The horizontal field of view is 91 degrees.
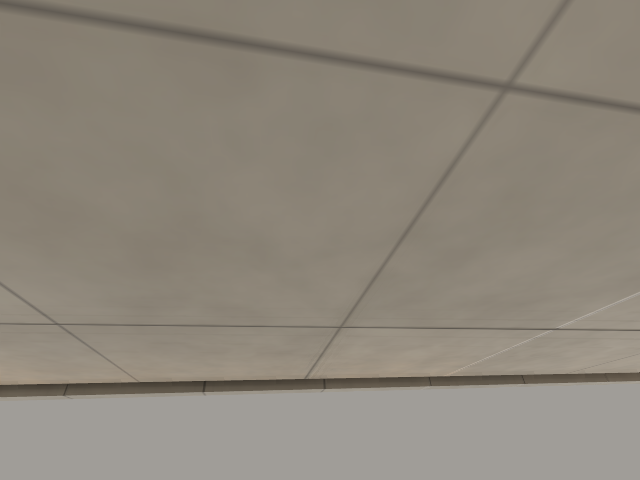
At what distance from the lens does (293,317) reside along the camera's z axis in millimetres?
456

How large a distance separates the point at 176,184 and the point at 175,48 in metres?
0.10

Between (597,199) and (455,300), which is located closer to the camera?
(597,199)

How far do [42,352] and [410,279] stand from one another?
1.993 feet

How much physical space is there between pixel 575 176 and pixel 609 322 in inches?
19.05

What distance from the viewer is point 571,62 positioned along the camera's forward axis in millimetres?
169

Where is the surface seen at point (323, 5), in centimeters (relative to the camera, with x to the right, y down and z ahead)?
(0.2, -10.5, 14.1)

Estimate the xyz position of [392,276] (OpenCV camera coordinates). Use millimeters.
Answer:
(84, 42, 365)

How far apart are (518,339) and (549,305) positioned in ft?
0.59

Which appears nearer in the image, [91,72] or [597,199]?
[91,72]

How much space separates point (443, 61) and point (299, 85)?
76mm

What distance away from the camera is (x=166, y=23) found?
0.14 meters

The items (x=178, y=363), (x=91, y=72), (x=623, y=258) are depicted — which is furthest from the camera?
(x=178, y=363)

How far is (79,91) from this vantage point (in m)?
0.17

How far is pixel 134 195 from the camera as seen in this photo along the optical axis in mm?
234

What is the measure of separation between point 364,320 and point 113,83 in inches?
16.37

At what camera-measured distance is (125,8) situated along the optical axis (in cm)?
13.8

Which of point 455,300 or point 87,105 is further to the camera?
point 455,300

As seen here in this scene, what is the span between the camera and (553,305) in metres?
0.47

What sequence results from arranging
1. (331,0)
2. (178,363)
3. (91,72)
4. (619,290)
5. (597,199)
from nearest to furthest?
(331,0)
(91,72)
(597,199)
(619,290)
(178,363)

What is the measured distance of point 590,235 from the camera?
0.31 meters

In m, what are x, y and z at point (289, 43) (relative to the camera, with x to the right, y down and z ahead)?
(-0.015, -0.095, 0.154)

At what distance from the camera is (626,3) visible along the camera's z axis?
14.7cm
